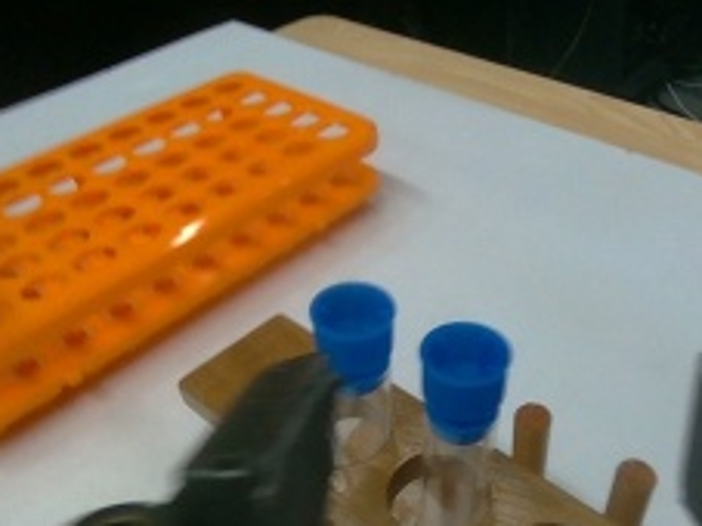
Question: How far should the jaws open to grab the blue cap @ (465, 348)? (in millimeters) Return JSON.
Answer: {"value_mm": 13}

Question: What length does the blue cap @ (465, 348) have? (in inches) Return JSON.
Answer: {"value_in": 0.9}

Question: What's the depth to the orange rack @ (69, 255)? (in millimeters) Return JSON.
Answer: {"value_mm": 280}

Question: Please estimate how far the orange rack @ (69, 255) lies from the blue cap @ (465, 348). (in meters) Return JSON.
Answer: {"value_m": 0.229}

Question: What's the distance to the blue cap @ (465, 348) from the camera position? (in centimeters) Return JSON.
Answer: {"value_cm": 12.1}

